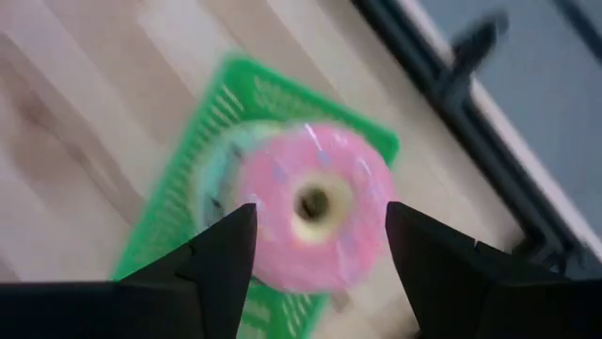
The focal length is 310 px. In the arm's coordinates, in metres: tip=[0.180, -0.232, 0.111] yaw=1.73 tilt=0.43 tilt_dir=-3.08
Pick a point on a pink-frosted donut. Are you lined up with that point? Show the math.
Pink-frosted donut: pixel (315, 203)
Going straight down, the gripper lands at: (318, 211)
Error right in the image: about -0.001 m
Error up in the image: about 0.003 m
Image right, in the arm's axes = (cos(yaw), sin(yaw)) = (cos(1.73), sin(1.73)) = (-0.159, 0.987)
Image up, in the arm's axes = (-sin(yaw), cos(yaw)) = (-0.987, -0.159)
Move = error right * image right + error up * image up = -0.001 * (-0.159, 0.987) + 0.003 * (-0.987, -0.159) = (-0.003, -0.001) m
Goal = tip + move = (0.180, -0.232) + (-0.003, -0.001) = (0.177, -0.233) m
Distance to move = sqrt((-0.003)^2 + (-0.001)^2) = 0.003 m
Lined up (within 0.02 m)? 0.003 < 0.02, so yes
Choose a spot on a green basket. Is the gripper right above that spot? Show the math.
Green basket: pixel (188, 179)
Going straight down, the gripper lands at: (318, 211)
Error right in the image: about -0.069 m
Error up in the image: about 0.015 m
Image right, in the arm's axes = (cos(yaw), sin(yaw)) = (cos(1.73), sin(1.73)) = (-0.159, 0.987)
Image up, in the arm's axes = (-sin(yaw), cos(yaw)) = (-0.987, -0.159)
Move = error right * image right + error up * image up = -0.069 * (-0.159, 0.987) + 0.015 * (-0.987, -0.159) = (-0.004, -0.070) m
Goal = tip + move = (0.180, -0.232) + (-0.004, -0.070) = (0.176, -0.302) m
Distance to move = sqrt((-0.004)^2 + (-0.070)^2) = 0.070 m
Lined up (within 0.02 m)? 0.070 >= 0.02, so no
